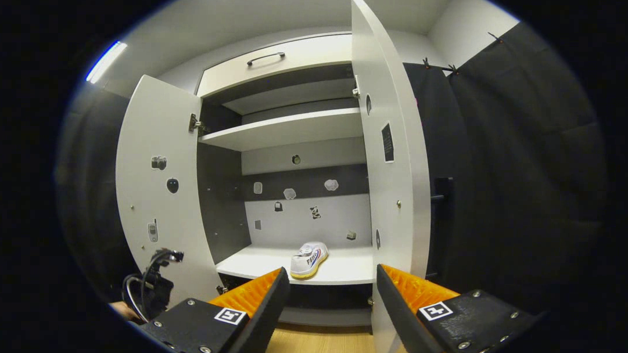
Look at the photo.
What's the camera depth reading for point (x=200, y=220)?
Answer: The depth is 493 mm.
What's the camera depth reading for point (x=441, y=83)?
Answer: The depth is 795 mm.
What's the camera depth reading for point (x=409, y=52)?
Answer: The depth is 870 mm.
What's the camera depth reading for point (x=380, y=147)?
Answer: The depth is 239 mm.
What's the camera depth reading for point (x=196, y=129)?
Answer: The depth is 508 mm.
